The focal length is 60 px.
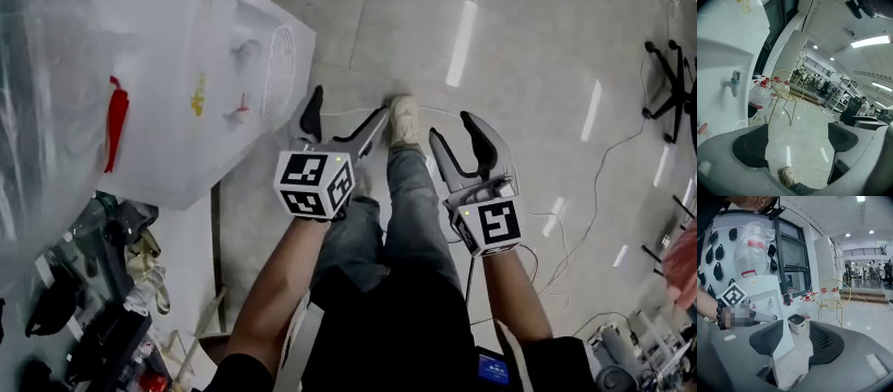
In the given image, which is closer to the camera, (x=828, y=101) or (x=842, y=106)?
(x=828, y=101)

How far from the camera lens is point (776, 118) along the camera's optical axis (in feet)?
3.025

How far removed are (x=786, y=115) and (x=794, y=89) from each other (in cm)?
167.1

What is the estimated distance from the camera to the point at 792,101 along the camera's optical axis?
5.704ft

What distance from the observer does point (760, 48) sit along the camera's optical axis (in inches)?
5.46

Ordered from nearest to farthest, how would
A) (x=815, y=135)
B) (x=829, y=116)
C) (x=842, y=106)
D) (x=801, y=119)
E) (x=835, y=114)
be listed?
1. (x=815, y=135)
2. (x=801, y=119)
3. (x=829, y=116)
4. (x=835, y=114)
5. (x=842, y=106)

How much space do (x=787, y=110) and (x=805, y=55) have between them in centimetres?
221.1

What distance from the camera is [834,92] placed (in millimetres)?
3127

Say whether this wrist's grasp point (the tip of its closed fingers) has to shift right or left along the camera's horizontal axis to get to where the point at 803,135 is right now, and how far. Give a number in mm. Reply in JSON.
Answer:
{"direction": "right", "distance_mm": 119}

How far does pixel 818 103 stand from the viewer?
2.636 m

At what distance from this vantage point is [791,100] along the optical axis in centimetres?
73.4

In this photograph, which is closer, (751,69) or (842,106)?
(751,69)

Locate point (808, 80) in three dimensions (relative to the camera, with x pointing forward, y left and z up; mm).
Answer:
(4525, -1075, 1430)

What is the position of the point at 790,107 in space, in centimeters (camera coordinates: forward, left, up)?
(140.2, 11.8, -24.0)

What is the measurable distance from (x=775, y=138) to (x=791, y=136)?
0.235 metres

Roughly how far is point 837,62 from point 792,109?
410.0cm

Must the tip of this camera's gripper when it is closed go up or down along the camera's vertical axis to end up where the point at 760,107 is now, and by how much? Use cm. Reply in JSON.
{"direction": "down", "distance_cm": 6.7}

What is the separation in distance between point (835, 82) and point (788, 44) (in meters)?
3.544

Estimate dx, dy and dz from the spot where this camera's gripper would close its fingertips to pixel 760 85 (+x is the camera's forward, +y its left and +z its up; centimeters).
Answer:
(51.4, 43.0, 19.3)

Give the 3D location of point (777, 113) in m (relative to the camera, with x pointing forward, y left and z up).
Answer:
(1.037, 0.332, -0.282)

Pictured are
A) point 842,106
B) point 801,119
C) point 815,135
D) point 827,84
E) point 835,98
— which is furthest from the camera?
point 842,106

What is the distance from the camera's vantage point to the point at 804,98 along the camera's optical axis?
241.8 centimetres

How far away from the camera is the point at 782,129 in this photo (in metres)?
0.781

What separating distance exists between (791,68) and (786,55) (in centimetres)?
36.5

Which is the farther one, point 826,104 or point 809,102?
point 826,104

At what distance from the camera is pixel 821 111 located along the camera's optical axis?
211.1 cm

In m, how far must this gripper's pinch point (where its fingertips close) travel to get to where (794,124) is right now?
0.963
